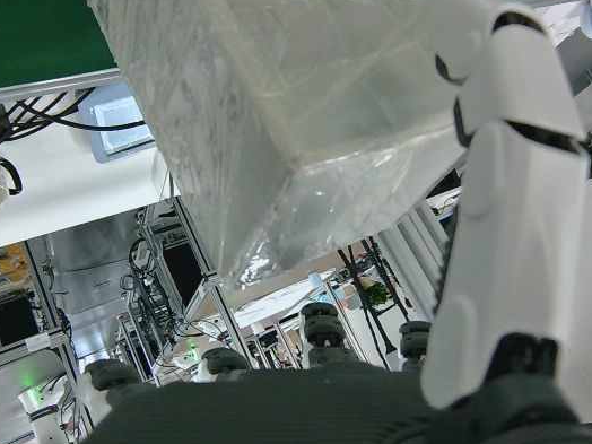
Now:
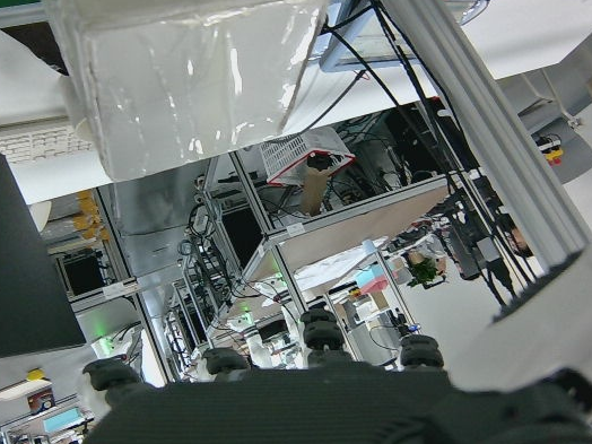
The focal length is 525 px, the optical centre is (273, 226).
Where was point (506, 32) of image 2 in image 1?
hidden
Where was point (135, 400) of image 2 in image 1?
on the gripper
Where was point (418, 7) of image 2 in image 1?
hidden
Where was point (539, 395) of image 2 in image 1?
on the gripper
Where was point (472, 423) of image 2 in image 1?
on the gripper
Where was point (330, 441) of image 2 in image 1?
on the gripper
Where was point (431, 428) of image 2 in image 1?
on the gripper
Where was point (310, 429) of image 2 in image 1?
on the gripper
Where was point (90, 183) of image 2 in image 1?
out of view
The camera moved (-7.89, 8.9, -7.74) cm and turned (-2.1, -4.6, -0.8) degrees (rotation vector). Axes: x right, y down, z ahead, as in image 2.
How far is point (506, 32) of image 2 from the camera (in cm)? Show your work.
Match in image 1: hidden, so can't triangulate
Estimated depth ~ 135.5 cm
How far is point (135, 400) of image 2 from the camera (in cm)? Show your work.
Match in image 1: it moves with the camera, so can't triangulate
Estimated depth ~ 11.6 cm
